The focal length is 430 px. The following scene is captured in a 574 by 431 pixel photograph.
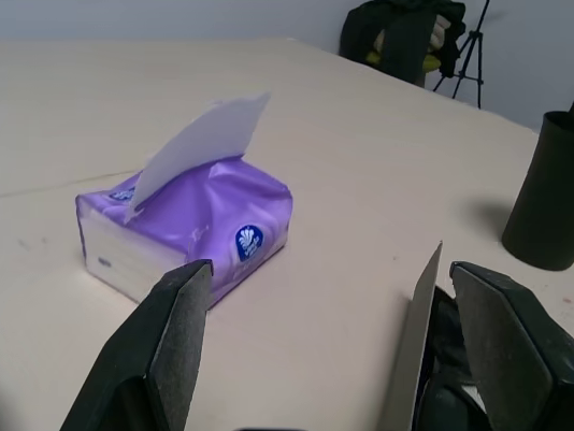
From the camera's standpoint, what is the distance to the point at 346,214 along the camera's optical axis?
39.1cm

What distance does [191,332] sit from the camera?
3.92 inches

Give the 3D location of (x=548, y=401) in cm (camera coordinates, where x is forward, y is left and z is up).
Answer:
(7.0, -4.5, -3.2)

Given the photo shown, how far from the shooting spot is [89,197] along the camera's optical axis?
0.255 metres

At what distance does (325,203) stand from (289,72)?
19.98 inches

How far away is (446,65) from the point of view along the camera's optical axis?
1.663m

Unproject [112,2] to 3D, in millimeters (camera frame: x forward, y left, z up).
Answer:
(1225, 503, 614)

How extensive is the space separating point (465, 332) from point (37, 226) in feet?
1.064

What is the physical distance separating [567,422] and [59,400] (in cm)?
21.9

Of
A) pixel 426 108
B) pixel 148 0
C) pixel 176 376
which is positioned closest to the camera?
pixel 176 376

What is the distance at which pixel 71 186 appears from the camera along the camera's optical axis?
1.247 feet

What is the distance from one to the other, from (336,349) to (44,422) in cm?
15.7

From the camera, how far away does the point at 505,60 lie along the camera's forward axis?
2.058 metres

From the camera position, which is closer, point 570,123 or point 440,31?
point 570,123

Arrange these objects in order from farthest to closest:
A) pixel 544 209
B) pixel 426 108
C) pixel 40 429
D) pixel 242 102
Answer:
1. pixel 426 108
2. pixel 544 209
3. pixel 242 102
4. pixel 40 429

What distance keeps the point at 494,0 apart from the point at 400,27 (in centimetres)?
79.5

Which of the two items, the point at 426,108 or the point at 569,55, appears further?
the point at 569,55

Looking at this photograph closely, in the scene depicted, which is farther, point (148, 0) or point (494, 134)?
point (148, 0)

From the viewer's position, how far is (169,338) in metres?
0.085

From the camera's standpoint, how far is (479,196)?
0.456 metres

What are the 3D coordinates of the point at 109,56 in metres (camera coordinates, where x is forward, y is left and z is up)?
(0.788, 0.330, 0.296)

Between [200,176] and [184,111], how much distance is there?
1.094ft

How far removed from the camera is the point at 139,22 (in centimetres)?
129.5
